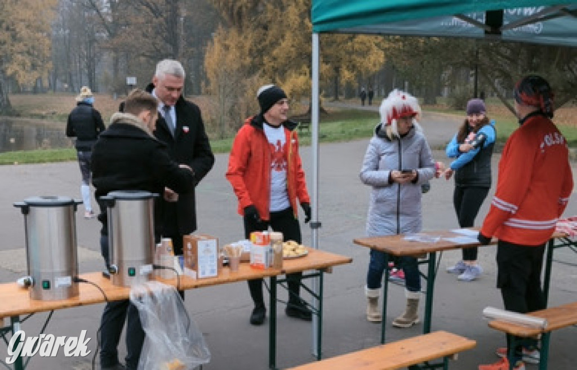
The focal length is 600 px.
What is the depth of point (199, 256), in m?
3.182
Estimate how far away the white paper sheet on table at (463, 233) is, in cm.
451.2
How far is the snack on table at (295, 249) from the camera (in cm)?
369.3
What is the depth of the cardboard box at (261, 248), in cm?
338.1
